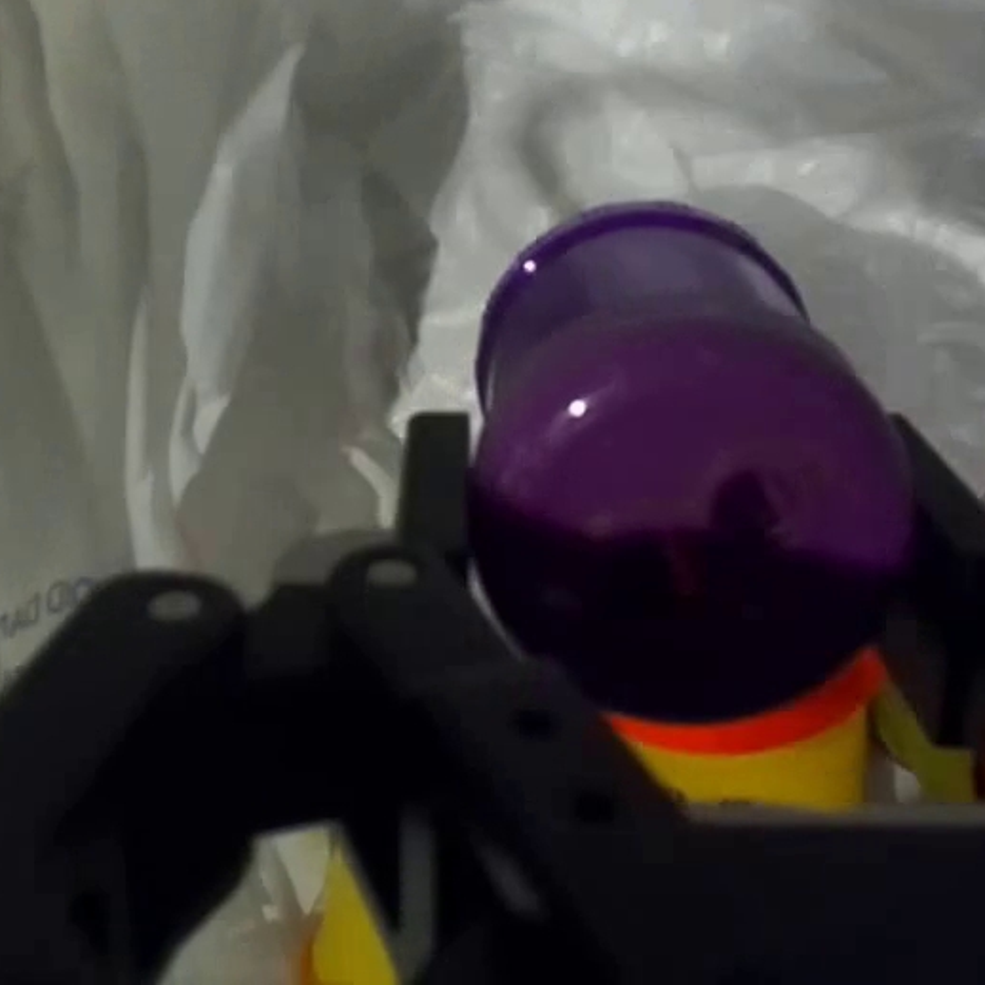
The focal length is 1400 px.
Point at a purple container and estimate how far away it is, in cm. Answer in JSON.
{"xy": [691, 516], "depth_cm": 13.8}
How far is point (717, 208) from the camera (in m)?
0.233
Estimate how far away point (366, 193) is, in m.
0.242
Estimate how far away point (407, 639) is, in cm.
11.4
